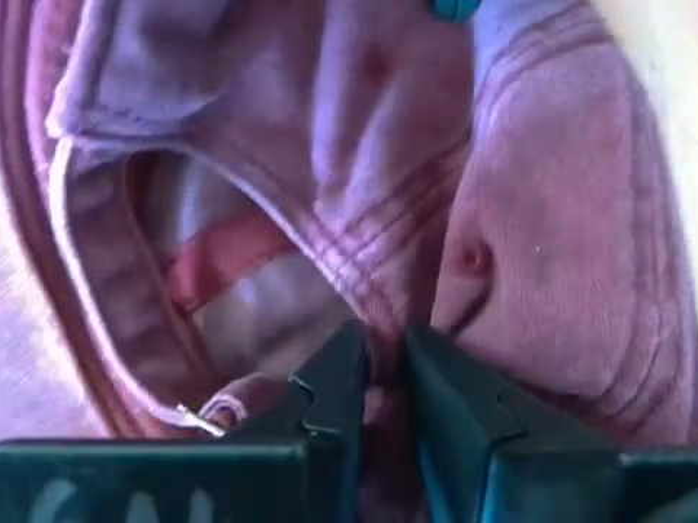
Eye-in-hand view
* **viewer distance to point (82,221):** 4.1 inches.
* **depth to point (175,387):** 4.1 inches.
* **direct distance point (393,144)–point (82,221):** 2.8 inches.
